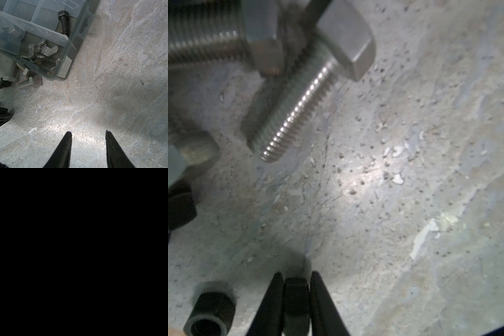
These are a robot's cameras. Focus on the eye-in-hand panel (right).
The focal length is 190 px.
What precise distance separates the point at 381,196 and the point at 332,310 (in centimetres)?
5.0

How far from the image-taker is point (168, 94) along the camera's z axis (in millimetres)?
61

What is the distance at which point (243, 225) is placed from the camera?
0.082 meters

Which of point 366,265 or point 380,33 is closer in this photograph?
point 380,33

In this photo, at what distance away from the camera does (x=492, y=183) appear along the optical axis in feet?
0.358

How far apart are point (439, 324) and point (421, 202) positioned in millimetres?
80

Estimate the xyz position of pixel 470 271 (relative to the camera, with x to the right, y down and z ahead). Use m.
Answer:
(0.072, 0.054, 0.122)

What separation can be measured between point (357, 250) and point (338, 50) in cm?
8.5

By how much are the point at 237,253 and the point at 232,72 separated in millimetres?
77

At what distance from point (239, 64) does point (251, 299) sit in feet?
0.350

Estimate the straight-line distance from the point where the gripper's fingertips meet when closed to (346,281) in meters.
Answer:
0.029

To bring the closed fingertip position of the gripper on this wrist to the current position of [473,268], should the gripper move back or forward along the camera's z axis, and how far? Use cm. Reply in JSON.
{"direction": "forward", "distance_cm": 3.1}

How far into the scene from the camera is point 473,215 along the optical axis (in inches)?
4.40

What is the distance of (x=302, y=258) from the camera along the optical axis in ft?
0.309

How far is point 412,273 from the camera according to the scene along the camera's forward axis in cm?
11.3

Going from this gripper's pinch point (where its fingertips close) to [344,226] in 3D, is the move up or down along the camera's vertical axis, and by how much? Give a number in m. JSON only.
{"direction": "up", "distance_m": 0.026}

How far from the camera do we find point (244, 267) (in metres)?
0.088

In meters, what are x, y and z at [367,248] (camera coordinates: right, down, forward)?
(0.015, 0.039, 0.102)

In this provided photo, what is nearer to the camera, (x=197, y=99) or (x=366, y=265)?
(x=197, y=99)

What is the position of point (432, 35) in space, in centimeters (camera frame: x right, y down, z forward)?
(3.6, -4.8, 8.4)

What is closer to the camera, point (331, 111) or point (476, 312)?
point (331, 111)

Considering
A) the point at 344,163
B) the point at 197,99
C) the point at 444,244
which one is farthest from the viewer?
the point at 444,244

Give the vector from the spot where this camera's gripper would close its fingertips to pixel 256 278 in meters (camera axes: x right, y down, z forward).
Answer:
(-0.021, 0.001, 0.000)

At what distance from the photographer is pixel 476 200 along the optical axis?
11.0 centimetres

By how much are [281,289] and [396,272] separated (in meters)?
0.063

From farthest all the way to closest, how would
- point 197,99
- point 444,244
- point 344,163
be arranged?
point 444,244 → point 344,163 → point 197,99

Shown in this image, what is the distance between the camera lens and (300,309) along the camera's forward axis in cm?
7.5
